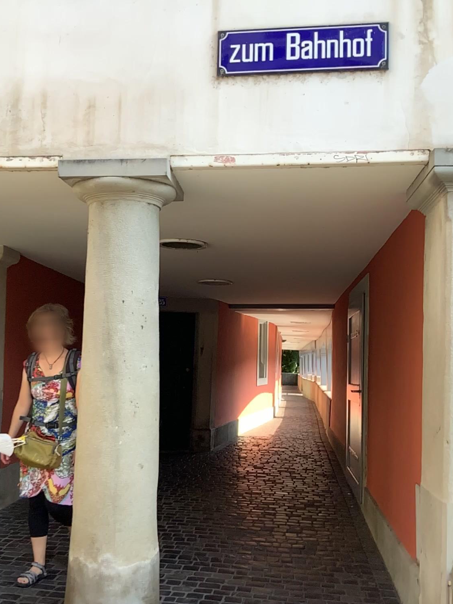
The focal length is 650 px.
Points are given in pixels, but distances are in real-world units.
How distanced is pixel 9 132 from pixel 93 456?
5.12 feet

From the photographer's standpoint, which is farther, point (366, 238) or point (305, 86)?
point (366, 238)

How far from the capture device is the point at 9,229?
13.9 feet

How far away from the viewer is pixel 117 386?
2880 millimetres

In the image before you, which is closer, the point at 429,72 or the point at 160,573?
the point at 429,72

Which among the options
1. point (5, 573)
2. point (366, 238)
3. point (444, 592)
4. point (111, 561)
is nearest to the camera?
point (444, 592)

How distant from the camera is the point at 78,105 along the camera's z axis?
302 cm

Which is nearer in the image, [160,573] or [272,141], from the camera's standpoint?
[272,141]

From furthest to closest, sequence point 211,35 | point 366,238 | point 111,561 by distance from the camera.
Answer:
1. point 366,238
2. point 211,35
3. point 111,561

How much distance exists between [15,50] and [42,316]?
149 cm

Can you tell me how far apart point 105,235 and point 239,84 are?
90cm

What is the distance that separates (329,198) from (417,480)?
150 cm

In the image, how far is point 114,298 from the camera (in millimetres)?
2926

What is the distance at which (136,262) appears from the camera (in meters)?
2.96

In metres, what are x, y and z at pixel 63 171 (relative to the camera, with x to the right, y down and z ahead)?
(-0.73, -0.58, 2.92)

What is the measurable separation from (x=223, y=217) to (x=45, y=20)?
1407 millimetres

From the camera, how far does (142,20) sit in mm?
3035

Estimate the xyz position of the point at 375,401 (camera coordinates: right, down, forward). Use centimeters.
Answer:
(113, 76, 496)

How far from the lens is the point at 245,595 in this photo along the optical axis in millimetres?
3569

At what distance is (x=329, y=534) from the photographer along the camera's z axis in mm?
4754

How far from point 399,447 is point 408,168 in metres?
1.85

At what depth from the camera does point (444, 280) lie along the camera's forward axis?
9.16 ft

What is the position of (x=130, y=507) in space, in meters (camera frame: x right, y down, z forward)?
(-0.43, 0.92, 2.84)
